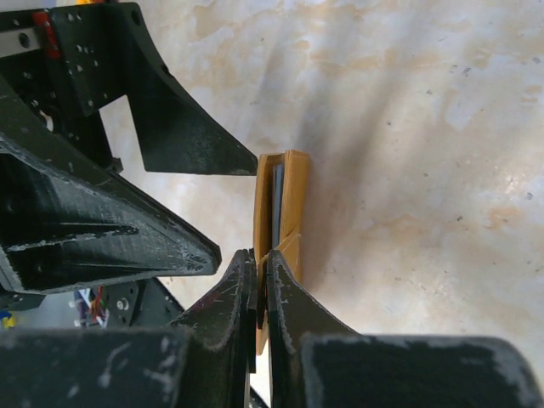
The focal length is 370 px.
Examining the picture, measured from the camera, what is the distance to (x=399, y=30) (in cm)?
20.1

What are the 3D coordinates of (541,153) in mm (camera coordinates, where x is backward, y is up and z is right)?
(-164, 23, 121)

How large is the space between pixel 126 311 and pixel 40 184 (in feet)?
0.970

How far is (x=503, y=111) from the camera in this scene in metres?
0.172

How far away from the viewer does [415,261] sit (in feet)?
0.666

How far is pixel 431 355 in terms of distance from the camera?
0.032 metres

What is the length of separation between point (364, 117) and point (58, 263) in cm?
17.7

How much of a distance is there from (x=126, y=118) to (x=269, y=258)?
1.069 ft

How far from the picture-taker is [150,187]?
1.216 ft

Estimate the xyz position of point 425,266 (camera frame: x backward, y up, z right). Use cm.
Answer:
(-20.0, -3.4, 8.4)

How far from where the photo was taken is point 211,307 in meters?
0.087

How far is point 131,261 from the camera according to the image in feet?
0.511

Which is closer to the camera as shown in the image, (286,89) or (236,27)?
(286,89)

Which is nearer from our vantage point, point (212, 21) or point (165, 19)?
point (212, 21)

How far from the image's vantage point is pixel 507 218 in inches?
6.83

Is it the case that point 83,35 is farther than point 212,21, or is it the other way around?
point 212,21

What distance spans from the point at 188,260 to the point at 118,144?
0.300m
